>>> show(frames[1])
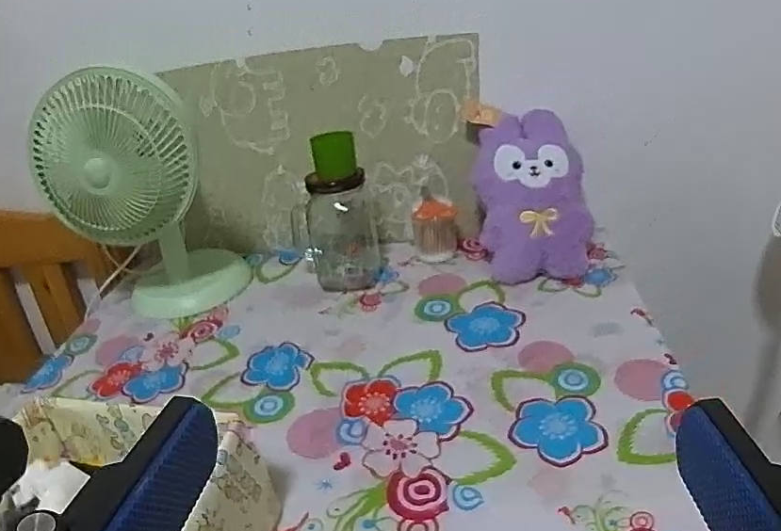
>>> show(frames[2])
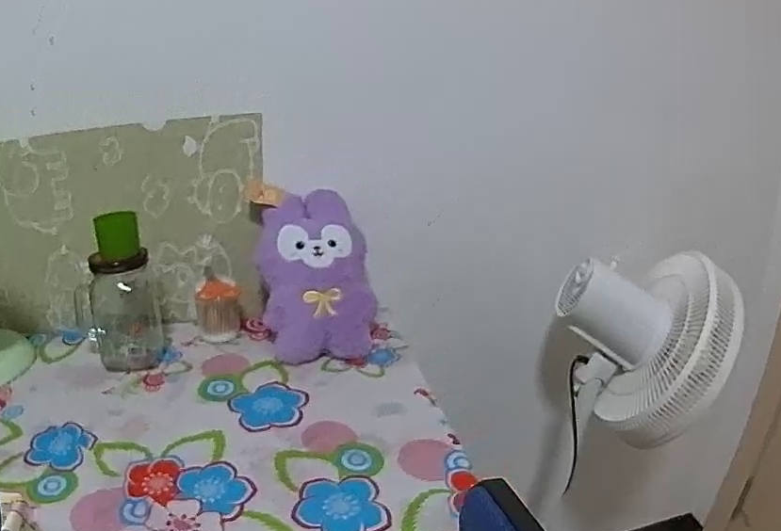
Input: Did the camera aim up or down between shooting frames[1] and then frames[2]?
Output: Up
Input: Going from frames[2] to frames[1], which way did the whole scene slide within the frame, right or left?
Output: Right
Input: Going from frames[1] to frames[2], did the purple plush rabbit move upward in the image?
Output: No
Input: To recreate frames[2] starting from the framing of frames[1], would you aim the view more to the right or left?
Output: Right
